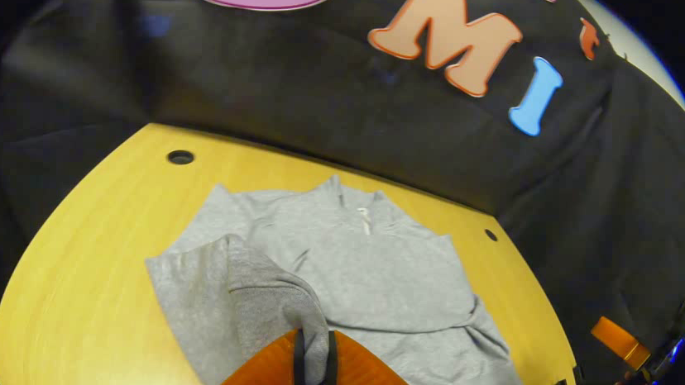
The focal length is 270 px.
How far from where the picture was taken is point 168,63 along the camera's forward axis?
36.6cm

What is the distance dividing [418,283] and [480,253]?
291 mm

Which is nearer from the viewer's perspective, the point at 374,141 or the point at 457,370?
the point at 457,370

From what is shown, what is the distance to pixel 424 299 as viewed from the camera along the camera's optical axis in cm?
34.1

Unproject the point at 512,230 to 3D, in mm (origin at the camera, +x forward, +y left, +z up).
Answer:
(824, -630, -131)

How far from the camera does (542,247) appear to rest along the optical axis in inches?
28.56

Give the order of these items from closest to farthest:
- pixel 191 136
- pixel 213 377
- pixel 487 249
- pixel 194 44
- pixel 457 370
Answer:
pixel 213 377
pixel 457 370
pixel 194 44
pixel 191 136
pixel 487 249

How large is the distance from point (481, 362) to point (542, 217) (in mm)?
722

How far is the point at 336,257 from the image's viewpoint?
350 millimetres

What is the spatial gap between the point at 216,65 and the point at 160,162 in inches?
8.86

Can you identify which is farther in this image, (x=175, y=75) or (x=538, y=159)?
(x=538, y=159)

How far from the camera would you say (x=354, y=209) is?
482mm

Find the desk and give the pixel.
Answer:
(81, 279)

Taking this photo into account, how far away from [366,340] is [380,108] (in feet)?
1.534

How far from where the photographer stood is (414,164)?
613mm

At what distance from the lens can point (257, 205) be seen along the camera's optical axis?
0.376 meters

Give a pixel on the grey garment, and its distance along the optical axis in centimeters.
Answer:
(387, 271), 36.9 centimeters

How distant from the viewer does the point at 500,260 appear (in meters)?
0.580

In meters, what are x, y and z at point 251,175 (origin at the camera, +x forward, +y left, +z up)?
(0.449, 0.159, 0.037)
